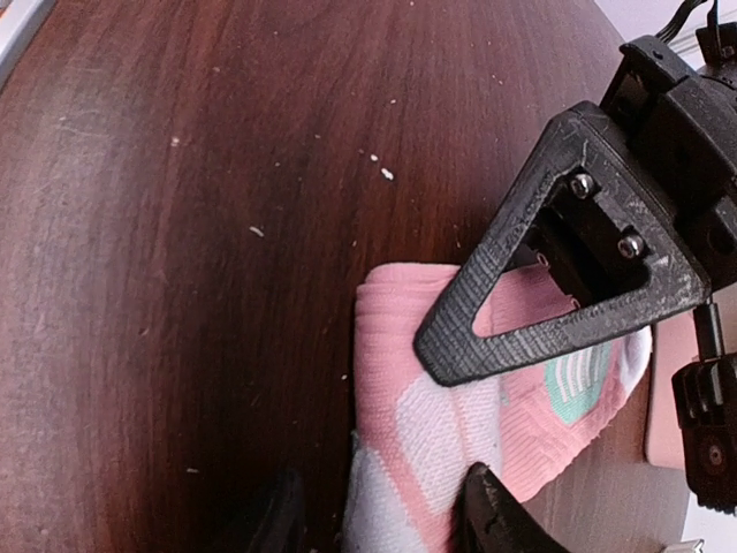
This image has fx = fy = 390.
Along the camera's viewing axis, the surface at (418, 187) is 14 cm out.
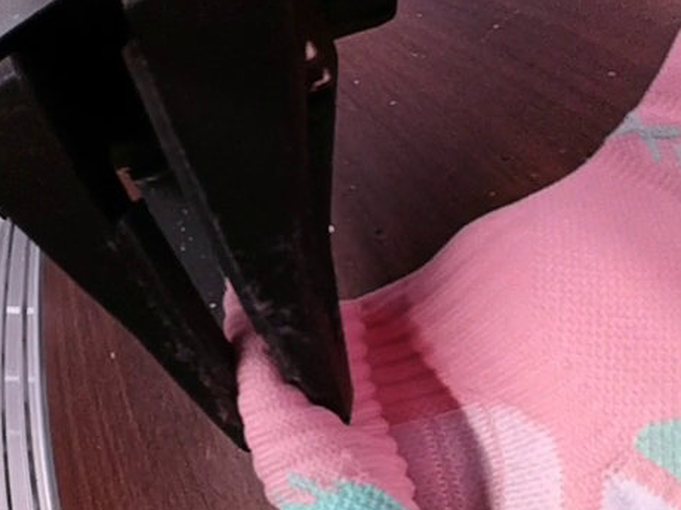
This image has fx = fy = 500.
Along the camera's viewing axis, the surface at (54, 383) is 20 cm out.
